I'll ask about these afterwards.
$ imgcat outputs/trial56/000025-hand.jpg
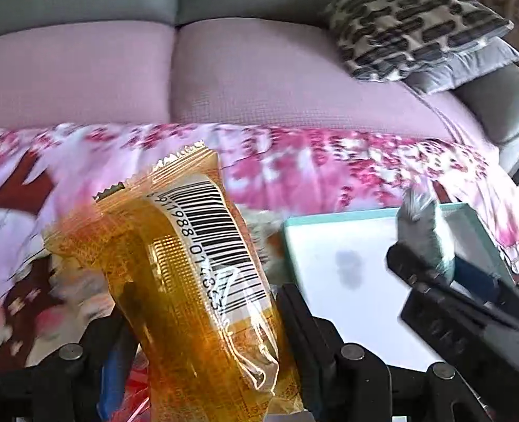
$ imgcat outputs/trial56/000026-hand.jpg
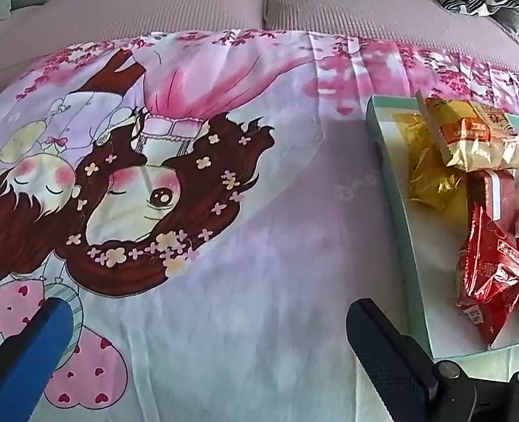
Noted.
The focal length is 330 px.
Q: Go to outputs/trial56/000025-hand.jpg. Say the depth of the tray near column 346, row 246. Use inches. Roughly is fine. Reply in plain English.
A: The camera is 13 inches from the tray near column 346, row 246.
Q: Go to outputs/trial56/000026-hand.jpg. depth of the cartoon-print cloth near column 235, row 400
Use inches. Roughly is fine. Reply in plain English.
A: I'd estimate 7 inches.
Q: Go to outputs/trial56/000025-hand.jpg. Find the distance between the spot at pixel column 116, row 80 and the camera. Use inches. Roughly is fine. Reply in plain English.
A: About 20 inches.
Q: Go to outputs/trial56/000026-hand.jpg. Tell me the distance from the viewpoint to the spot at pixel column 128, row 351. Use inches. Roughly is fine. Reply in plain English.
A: Depth: 7 inches.
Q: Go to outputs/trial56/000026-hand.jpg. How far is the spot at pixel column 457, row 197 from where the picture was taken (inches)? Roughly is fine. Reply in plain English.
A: That's 9 inches.
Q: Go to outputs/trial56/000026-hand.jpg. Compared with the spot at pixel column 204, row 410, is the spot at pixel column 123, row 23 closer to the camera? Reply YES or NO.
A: NO
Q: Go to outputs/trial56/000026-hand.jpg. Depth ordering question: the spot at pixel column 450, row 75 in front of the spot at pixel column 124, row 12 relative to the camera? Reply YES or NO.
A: YES
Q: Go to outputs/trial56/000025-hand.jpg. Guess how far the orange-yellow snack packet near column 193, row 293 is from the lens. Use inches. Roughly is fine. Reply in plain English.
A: It's roughly 3 inches from the lens.
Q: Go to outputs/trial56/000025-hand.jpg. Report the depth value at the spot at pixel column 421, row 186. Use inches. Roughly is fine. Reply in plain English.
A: 17 inches from the camera.
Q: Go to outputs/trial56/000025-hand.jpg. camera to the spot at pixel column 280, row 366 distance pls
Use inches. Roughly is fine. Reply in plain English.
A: Roughly 3 inches from the viewpoint.
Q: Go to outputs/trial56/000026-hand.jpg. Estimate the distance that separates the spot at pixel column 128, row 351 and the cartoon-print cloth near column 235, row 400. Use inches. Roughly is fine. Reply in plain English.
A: About 3 inches, straight-line.
